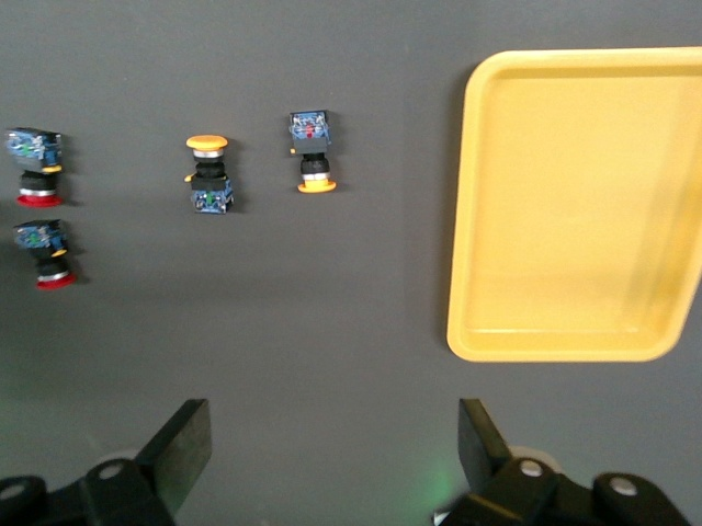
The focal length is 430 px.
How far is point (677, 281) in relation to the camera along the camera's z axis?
0.46 metres

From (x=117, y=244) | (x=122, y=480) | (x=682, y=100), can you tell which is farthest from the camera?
(x=117, y=244)

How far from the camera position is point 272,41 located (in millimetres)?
401

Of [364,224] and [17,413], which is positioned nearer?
[364,224]

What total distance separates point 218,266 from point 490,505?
1.496 ft

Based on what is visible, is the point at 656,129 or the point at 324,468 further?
the point at 324,468

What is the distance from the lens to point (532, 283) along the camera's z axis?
1.606 ft

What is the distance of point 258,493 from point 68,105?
1.916 ft

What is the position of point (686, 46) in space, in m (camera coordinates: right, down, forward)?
(0.305, -0.201, 0.388)

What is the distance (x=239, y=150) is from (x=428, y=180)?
20.1cm

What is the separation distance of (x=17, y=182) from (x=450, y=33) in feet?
1.60

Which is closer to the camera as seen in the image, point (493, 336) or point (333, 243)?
point (333, 243)

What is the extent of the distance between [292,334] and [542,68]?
0.39m

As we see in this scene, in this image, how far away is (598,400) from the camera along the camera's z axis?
556 mm

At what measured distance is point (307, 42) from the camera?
0.40 m

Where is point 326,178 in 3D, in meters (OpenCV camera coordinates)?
(-0.028, -0.088, 0.430)

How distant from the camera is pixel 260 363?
55.3cm

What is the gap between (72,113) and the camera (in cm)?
43.5

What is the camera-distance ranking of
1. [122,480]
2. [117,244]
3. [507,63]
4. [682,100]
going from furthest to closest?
1. [117,244]
2. [682,100]
3. [507,63]
4. [122,480]

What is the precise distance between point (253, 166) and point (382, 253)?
17.0 cm

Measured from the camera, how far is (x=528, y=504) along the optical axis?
9.2 centimetres

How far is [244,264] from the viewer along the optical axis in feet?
1.63

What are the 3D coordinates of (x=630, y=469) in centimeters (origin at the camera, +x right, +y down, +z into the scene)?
(39.6, 29.5, 60.4)
